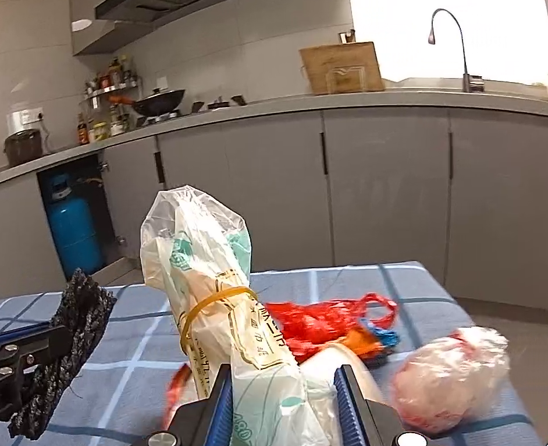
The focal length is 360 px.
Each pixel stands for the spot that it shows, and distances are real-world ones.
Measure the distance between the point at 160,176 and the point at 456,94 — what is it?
1309 mm

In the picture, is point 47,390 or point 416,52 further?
point 416,52

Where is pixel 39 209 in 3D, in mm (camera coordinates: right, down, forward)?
(-1140, -116, 1488)

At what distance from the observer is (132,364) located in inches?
14.23

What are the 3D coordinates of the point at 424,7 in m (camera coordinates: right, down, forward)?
(0.672, -1.035, 1.347)

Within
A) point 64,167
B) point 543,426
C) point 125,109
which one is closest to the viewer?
point 543,426

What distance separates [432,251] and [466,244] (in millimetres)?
126

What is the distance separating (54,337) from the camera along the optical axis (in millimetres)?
175

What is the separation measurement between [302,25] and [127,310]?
1.683 m

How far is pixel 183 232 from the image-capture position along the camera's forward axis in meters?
0.156

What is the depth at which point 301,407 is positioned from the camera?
0.096m

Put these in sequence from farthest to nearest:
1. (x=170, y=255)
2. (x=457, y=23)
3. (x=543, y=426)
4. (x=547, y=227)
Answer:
(x=457, y=23) > (x=547, y=227) > (x=543, y=426) > (x=170, y=255)

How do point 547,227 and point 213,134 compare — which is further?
point 213,134

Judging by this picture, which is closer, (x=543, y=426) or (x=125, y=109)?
(x=543, y=426)

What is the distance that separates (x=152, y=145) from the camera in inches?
63.48

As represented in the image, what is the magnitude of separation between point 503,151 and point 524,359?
660 millimetres

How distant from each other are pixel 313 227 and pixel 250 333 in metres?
1.240

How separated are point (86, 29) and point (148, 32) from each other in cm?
43.0

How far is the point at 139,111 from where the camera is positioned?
1.827m

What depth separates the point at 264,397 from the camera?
100 millimetres

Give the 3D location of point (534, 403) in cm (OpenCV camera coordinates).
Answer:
(73.4, 46.4, 70.8)

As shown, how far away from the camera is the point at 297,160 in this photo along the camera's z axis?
1.296 meters

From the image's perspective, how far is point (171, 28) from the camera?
2.028 metres
